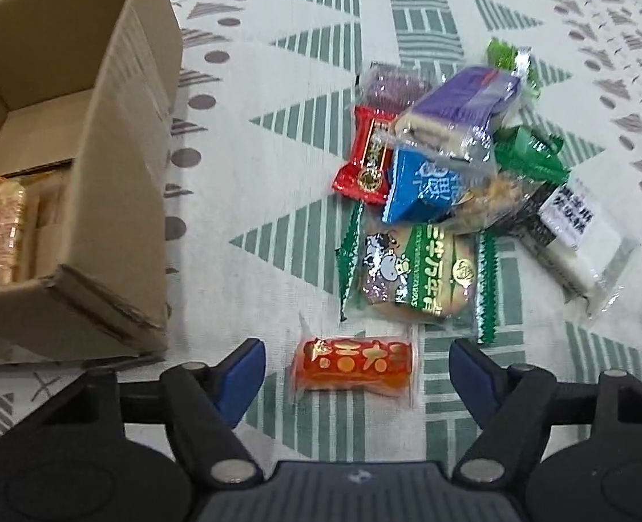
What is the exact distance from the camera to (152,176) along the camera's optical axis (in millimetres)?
177

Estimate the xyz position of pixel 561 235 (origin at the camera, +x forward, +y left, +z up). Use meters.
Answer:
(0.193, -0.123, 0.012)

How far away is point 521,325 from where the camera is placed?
0.203m

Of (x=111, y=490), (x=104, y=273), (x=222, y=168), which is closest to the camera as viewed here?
(x=111, y=490)

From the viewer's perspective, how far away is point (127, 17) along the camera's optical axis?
0.489ft

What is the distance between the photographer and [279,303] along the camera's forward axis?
0.205 m

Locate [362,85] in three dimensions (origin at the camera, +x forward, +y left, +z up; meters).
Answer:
(0.258, -0.026, 0.113)

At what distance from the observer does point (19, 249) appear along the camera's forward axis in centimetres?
18.0

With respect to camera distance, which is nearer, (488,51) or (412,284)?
(412,284)

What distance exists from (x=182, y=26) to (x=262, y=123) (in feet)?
0.443

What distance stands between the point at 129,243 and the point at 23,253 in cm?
9.4

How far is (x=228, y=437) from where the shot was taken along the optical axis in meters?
0.072

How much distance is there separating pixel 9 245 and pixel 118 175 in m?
0.097

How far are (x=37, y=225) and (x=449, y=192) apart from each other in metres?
0.227

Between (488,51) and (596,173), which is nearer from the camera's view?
(596,173)

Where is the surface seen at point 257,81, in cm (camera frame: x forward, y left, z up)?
(26.8, 4.4, 12.0)

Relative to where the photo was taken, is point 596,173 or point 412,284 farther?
point 596,173

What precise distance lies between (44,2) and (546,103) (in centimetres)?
36.0

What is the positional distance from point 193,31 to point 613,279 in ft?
1.123

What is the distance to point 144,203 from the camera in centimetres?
16.4

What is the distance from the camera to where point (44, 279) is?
0.099 m

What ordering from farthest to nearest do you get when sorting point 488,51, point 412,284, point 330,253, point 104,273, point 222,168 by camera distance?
point 488,51
point 222,168
point 330,253
point 412,284
point 104,273

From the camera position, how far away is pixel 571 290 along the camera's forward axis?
21.0 cm
